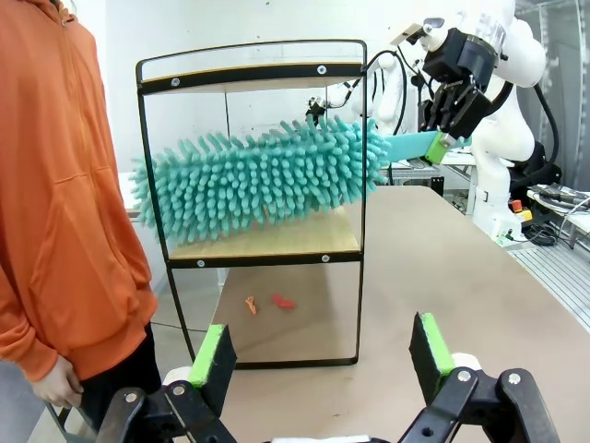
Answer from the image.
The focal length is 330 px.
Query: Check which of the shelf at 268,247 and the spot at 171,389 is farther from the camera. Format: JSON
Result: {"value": "shelf at 268,247"}
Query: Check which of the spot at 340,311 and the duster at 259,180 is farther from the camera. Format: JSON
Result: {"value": "spot at 340,311"}
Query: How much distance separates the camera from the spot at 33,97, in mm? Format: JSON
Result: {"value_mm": 288}
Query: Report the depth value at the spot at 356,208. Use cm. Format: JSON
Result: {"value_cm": 91.5}
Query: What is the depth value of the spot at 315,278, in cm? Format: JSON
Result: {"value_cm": 59.1}
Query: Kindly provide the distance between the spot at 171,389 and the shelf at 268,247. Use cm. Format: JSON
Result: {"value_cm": 25.0}
